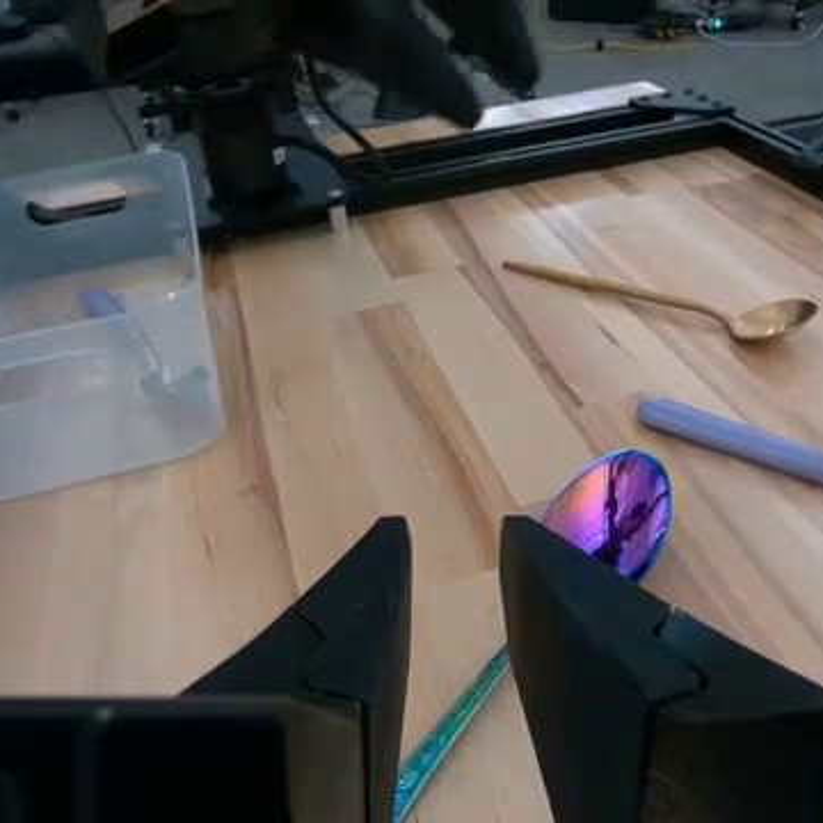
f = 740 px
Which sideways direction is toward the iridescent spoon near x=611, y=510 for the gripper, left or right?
right
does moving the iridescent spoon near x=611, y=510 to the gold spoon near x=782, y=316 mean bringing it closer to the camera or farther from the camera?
farther
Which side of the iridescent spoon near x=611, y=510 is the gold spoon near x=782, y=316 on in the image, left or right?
right
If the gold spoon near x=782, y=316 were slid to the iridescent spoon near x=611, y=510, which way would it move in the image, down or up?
down
